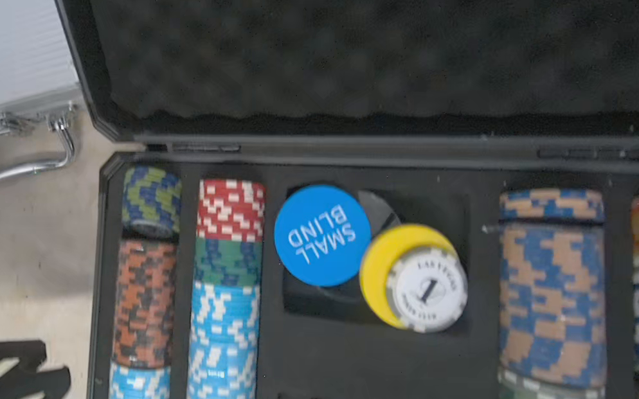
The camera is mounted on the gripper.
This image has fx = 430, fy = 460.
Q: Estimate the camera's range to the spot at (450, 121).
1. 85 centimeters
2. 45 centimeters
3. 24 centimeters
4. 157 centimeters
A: 3.
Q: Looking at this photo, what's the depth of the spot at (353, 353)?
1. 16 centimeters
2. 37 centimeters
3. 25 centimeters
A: 3.
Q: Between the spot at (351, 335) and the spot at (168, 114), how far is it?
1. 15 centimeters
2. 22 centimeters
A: 1.
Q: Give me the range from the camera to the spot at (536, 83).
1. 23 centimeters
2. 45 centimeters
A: 1.
